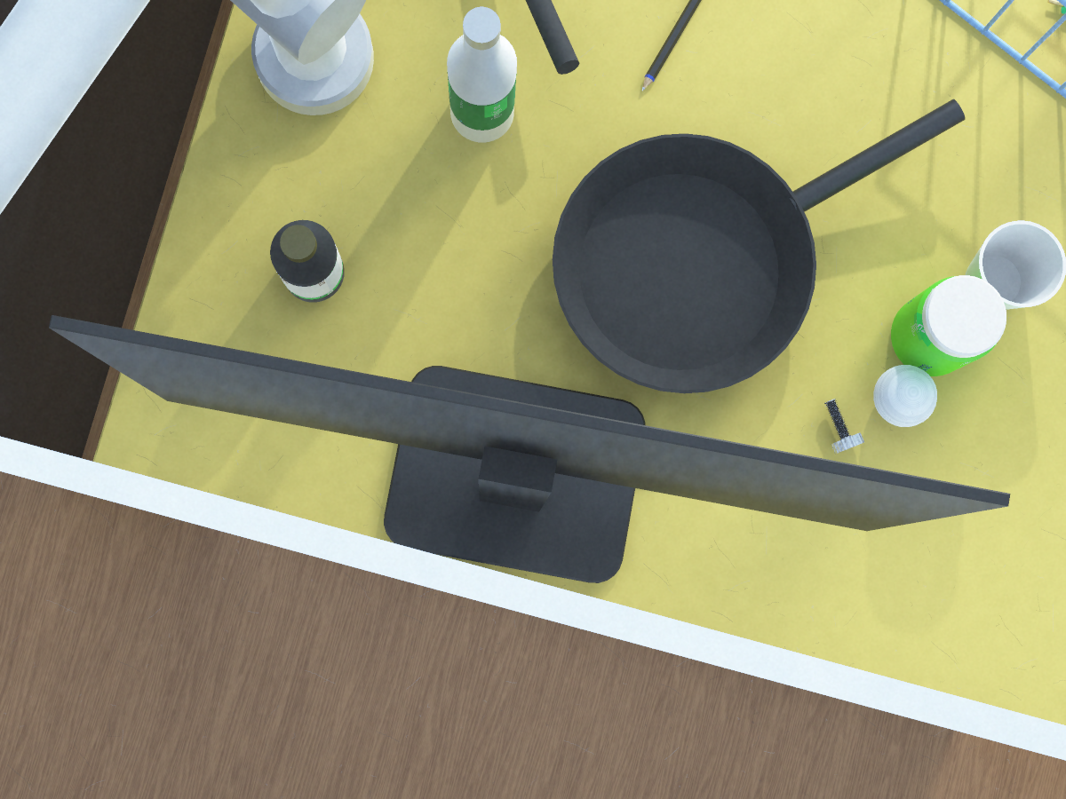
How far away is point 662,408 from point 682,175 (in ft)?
0.73

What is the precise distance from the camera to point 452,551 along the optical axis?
1.45 m

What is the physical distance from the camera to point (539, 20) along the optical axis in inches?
57.49

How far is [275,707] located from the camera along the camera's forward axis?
86.12 inches

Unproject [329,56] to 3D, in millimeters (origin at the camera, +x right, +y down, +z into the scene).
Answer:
(-182, -306, 1433)

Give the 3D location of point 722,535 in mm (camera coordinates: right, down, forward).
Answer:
(174, 125, 1470)

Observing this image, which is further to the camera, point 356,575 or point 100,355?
point 356,575

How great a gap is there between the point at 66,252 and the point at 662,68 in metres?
0.79

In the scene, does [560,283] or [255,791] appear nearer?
[560,283]

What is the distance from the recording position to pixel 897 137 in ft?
4.78

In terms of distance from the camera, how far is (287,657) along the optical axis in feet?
7.21

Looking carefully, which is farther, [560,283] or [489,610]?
[489,610]

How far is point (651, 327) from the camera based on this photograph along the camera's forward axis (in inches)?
58.59

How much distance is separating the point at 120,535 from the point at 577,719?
0.68 metres

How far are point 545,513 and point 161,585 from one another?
3.024ft

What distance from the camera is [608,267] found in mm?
1494

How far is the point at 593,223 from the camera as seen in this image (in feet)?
4.92
